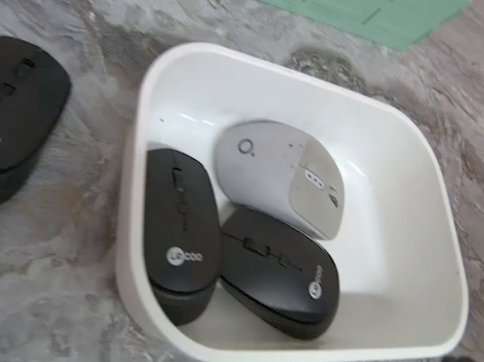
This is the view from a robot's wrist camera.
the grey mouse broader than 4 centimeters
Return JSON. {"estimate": true}
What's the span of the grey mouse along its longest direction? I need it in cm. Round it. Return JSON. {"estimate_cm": 10}
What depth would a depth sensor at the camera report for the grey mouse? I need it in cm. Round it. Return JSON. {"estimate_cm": 29}
